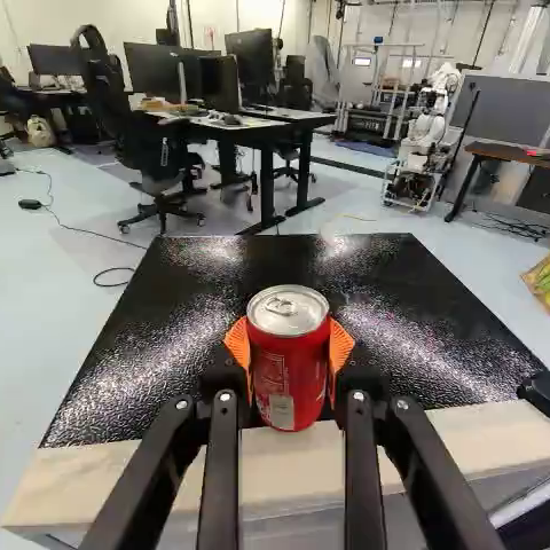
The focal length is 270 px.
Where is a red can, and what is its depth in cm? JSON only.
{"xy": [290, 362], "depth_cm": 17.0}
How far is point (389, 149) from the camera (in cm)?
485.3
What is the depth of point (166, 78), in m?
2.189
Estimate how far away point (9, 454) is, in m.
0.860
